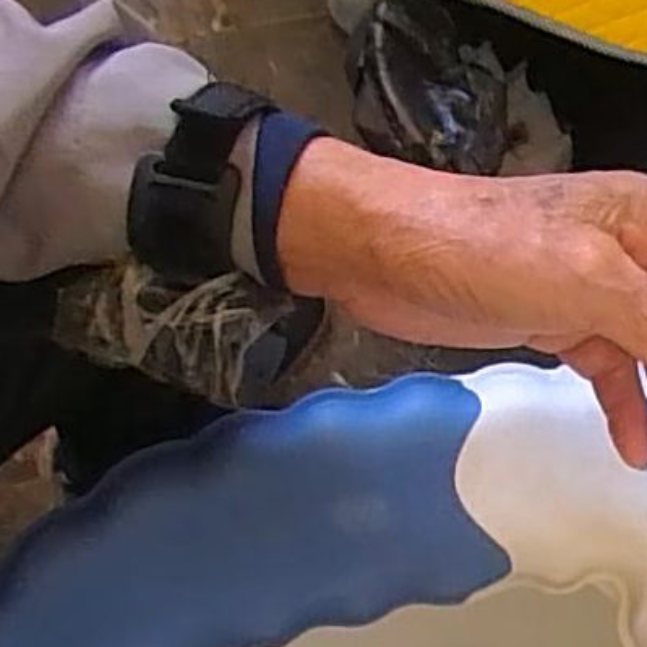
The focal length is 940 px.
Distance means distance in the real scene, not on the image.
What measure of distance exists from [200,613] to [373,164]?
20.8cm

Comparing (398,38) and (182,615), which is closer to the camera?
(182,615)

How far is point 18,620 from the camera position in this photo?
39.1 cm

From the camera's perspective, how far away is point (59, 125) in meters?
0.303

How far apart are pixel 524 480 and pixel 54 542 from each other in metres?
0.197

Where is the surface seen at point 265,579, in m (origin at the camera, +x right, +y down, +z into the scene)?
(-0.024, 0.106, 0.397)

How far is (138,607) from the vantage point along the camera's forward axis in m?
0.395

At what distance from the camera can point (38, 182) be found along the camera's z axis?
309 millimetres

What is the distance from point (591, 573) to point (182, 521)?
176 mm

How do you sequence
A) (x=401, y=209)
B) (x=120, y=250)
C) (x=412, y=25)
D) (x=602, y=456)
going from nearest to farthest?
(x=401, y=209)
(x=120, y=250)
(x=602, y=456)
(x=412, y=25)

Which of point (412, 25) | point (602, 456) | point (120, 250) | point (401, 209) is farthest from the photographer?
point (412, 25)

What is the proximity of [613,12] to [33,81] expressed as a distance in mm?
458

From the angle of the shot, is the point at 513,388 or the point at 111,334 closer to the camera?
the point at 111,334

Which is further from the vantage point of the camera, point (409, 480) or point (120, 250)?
point (409, 480)

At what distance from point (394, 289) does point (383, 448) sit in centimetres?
11.6

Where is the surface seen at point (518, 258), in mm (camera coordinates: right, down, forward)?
(57, -19, 276)

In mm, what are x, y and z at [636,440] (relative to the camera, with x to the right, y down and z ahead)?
(108, 40, 325)

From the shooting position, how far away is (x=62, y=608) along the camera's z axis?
1.290ft

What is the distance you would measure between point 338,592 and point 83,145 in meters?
0.211

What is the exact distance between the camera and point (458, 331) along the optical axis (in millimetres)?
319

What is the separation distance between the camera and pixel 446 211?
0.939 ft

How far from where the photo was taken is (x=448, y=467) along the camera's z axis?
39.2 centimetres

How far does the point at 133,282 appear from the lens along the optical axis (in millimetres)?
319
